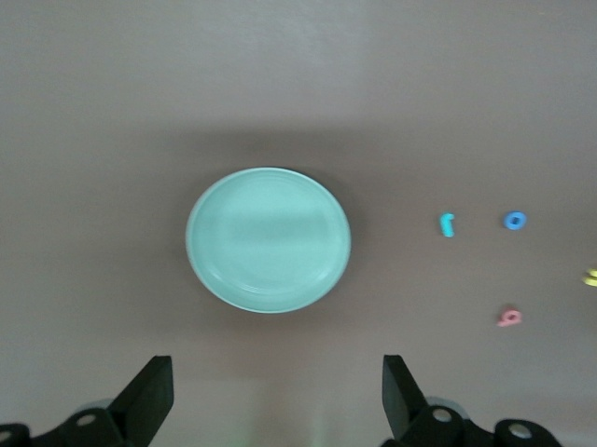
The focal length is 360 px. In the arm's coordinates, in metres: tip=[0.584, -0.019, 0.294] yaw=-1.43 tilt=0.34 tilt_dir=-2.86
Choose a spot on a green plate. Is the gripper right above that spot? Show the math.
Green plate: pixel (268, 232)
Where the gripper would land: (279, 177)
Offset right in the picture ≈ -0.016 m
Offset up in the picture ≈ -0.073 m
Picture right, in the arm's axes = (cos(yaw), sin(yaw)) = (cos(-1.43), sin(-1.43)) = (0.140, -0.990)
Picture up, in the arm's axes = (-sin(yaw), cos(yaw)) = (0.990, 0.140)
Move = offset right × picture right + offset up × picture up = -0.016 × (0.140, -0.990) + (-0.073) × (0.990, 0.140) = (-0.075, 0.006) m
Goal = tip + move = (0.584, -0.019) + (-0.075, 0.006) = (0.509, -0.013) m
Distance to move = √((-0.075)² + 0.006²) = 0.075 m
Lined up (within 0.02 m)? 0.075 ≥ 0.02, so no
